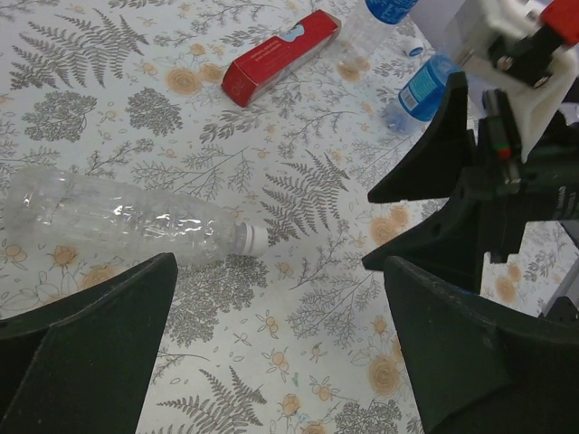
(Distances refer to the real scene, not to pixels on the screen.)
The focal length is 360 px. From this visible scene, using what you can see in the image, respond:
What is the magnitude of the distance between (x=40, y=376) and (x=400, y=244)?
221 millimetres

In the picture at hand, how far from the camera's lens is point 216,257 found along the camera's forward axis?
335mm

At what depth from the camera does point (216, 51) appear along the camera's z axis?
460 millimetres

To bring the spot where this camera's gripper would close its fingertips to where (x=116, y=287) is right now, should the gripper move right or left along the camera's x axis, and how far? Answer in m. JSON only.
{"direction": "left", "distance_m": 0.048}

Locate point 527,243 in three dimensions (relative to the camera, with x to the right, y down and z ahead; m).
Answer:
(0.404, 0.038, 0.577)

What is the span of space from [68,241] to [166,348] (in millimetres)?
130

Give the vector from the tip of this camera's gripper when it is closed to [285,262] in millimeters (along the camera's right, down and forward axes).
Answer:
(5, 29, 243)

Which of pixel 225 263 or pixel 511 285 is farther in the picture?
pixel 511 285

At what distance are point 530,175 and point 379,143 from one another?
13.19 inches

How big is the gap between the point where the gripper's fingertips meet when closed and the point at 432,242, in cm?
12.8

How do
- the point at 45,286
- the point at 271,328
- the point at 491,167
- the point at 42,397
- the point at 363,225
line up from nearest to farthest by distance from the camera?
the point at 42,397 → the point at 491,167 → the point at 45,286 → the point at 271,328 → the point at 363,225

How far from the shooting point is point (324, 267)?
410 millimetres

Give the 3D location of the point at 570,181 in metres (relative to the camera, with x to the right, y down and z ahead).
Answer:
(0.161, -0.022, 0.196)

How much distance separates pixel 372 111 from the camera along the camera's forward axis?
53.8cm

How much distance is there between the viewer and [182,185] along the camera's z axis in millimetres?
377

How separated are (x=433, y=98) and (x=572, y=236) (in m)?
0.442

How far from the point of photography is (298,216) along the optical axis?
420 mm

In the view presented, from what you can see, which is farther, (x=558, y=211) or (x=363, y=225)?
(x=363, y=225)

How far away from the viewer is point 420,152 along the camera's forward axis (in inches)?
10.60

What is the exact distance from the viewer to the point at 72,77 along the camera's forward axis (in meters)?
0.371

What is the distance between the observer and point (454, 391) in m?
0.089

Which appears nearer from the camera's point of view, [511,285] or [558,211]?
[558,211]

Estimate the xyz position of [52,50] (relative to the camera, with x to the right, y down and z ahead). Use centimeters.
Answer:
(-24.5, -18.1, 37.2)

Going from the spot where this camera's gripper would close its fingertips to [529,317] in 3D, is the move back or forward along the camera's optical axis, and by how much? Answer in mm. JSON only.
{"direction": "back", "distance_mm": 65}

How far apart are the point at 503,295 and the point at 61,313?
575 mm

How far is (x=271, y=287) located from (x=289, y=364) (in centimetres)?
7.9

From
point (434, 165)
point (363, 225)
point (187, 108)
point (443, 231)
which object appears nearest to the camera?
point (443, 231)
